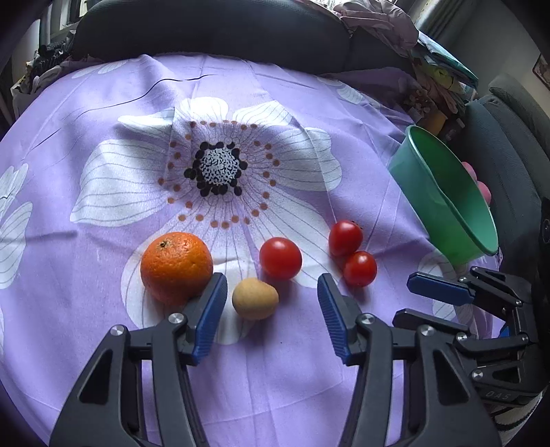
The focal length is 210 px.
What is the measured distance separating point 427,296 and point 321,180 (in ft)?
0.445

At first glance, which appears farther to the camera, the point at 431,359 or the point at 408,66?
the point at 408,66

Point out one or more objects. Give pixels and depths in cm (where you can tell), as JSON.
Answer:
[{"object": "purple floral cloth", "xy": [103, 103]}, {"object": "small tan fruit", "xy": [254, 298], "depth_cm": 10.8}, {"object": "orange", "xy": [176, 266], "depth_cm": 9.2}]

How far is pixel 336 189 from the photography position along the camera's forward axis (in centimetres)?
18.9

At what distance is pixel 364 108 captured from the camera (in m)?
0.371

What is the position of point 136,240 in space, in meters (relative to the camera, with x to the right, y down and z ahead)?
(-0.087, 0.010, 0.112)

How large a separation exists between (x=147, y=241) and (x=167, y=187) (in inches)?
1.94

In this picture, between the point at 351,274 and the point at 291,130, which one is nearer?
the point at 351,274

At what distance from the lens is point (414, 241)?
0.535ft

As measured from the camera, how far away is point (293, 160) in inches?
7.21

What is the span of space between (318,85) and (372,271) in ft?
1.319

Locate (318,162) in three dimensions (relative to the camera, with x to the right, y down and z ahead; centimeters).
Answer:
(4.0, -5.7, 18.6)

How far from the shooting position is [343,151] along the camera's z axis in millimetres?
207

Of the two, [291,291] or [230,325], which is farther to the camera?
[291,291]

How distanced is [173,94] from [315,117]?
0.202m

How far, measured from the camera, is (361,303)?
0.151 meters

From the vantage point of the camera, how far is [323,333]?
132mm

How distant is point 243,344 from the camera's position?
11.3 cm
